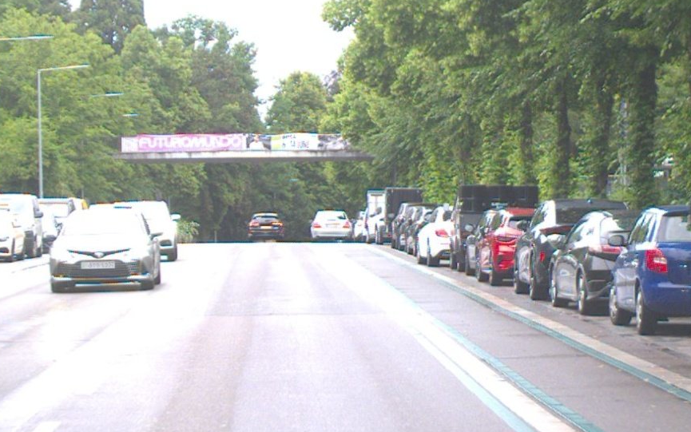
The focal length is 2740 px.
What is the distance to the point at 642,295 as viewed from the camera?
34.2 meters

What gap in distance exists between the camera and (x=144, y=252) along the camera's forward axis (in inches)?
1900

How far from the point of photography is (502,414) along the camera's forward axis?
19.9 meters

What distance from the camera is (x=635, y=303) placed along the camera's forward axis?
34.4 m

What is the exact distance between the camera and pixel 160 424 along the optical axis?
1860 cm

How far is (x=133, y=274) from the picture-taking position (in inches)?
1902

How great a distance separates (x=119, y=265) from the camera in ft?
158

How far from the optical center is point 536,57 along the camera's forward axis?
7165cm
